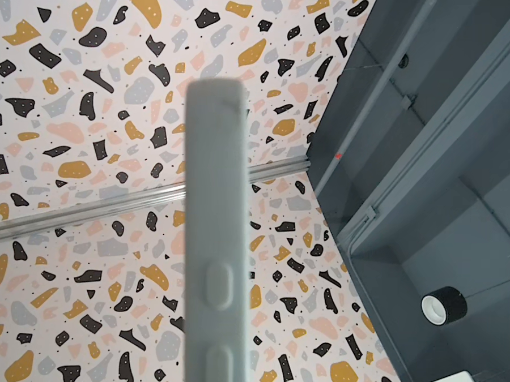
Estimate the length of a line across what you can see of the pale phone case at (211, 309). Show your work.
True span ≈ 1.0 cm
Edge pixels: (186, 309), (247, 309)
Span in pixels = 247 − 186 = 61 px
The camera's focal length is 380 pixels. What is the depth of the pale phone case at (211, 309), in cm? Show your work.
Depth = focal length × true span ÷ span in pixels = 380 × 1.0 ÷ 61 = 6.2 cm
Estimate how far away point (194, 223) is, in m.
0.07
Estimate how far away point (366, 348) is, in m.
0.89
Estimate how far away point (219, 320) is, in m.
0.06
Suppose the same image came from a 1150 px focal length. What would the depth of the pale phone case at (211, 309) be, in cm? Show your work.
Depth = focal length × true span ÷ span in pixels = 1150 × 1.0 ÷ 61 = 18.9 cm
